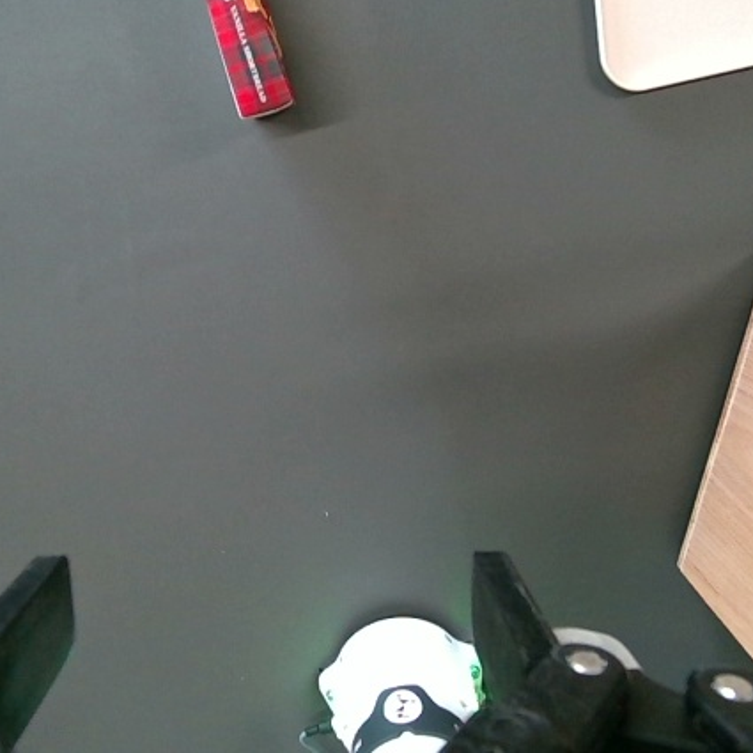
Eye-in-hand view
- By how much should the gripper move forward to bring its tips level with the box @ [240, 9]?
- 35.6 centimeters
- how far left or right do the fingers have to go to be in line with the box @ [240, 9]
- 3.9 centimeters left
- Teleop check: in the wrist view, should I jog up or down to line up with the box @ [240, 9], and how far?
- 22.5 centimeters up
